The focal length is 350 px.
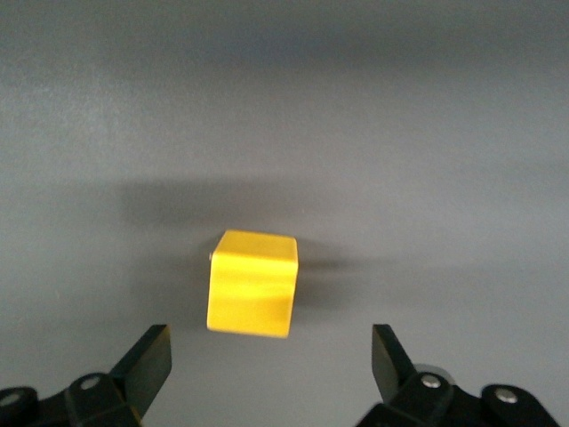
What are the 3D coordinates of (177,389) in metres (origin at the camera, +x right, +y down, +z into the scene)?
(-0.086, 0.138, 0.269)

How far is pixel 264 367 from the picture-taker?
0.266 meters

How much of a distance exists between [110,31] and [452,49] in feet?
0.705

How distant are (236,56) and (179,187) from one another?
0.093 m

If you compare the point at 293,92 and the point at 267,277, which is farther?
the point at 293,92

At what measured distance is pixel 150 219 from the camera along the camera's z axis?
23.8cm

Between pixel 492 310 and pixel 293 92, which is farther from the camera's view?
pixel 492 310

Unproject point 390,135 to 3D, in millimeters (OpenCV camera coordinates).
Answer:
(69, -53, 228)

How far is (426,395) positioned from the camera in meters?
0.098

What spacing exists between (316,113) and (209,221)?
4.06 inches

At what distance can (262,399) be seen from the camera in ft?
0.895

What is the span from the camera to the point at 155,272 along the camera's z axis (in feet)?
0.810

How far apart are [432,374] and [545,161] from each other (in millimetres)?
201

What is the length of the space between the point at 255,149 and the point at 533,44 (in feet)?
0.622

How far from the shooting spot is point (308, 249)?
0.244 metres

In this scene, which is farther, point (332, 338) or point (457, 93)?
point (332, 338)

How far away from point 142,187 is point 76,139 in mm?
52

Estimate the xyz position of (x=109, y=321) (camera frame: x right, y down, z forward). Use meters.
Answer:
(-0.132, 0.080, 0.255)

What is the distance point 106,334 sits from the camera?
10.15 inches

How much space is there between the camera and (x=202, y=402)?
273 mm

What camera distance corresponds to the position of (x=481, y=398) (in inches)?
3.97

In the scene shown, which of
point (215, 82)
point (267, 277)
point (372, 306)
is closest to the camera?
point (267, 277)

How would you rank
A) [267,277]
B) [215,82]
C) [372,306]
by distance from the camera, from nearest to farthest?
1. [267,277]
2. [215,82]
3. [372,306]
